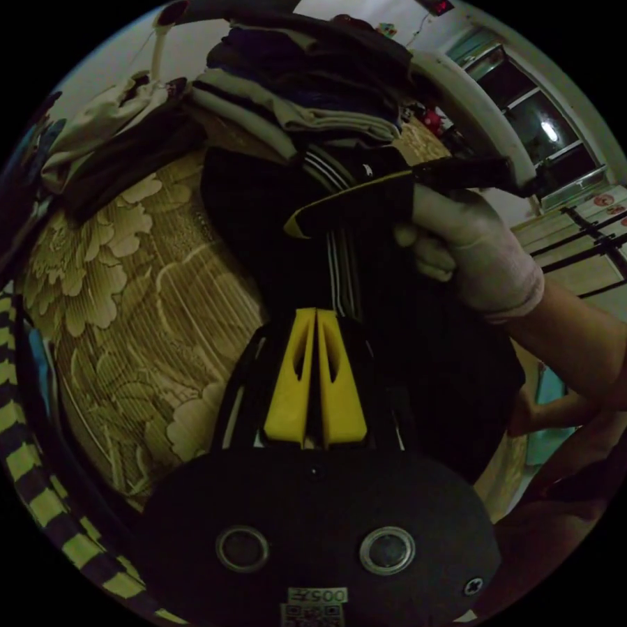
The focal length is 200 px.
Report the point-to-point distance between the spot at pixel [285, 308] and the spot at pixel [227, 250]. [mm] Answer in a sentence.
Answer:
That's roughly 80 mm.
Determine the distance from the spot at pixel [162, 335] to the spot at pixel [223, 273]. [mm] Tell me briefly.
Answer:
Roughly 76 mm in a straight line.
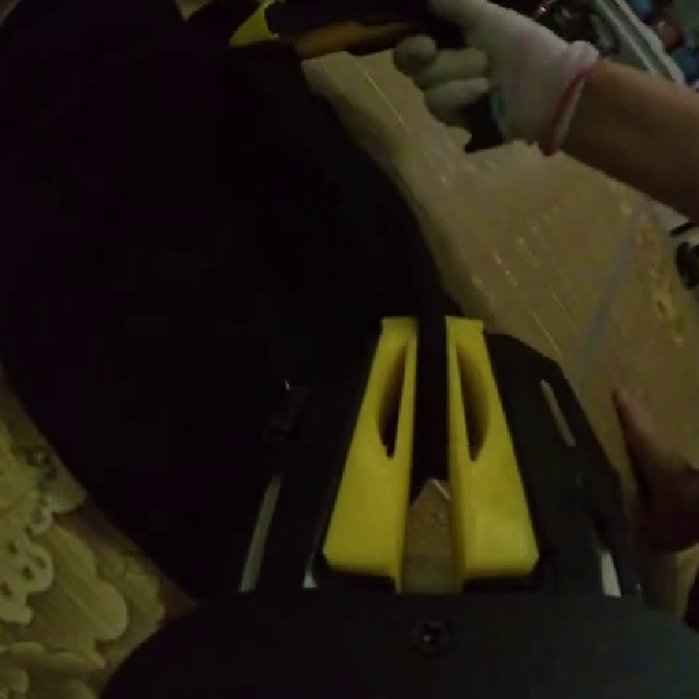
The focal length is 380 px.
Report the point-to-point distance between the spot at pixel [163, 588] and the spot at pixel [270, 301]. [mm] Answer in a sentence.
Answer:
That's roughly 152 mm.
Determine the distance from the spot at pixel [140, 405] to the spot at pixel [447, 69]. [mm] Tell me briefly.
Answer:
Roughly 249 mm in a straight line.
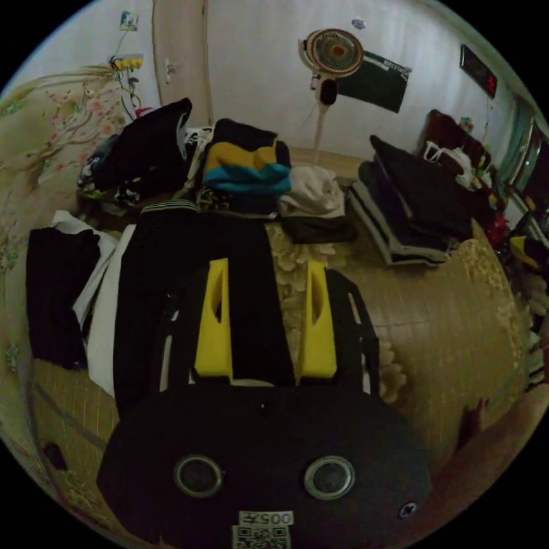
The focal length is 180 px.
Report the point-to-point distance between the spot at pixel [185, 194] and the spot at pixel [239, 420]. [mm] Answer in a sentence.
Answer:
That's roughly 540 mm.
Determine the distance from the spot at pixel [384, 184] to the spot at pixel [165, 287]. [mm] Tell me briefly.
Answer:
Roughly 609 mm in a straight line.
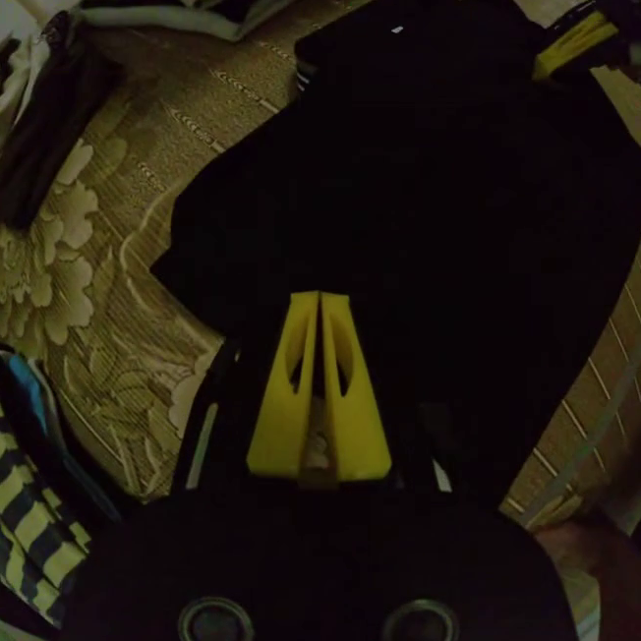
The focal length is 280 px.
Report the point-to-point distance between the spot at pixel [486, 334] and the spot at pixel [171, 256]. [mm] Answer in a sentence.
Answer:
That's roughly 236 mm.
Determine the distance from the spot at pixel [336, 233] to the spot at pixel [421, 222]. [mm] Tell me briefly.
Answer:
Roughly 61 mm in a straight line.
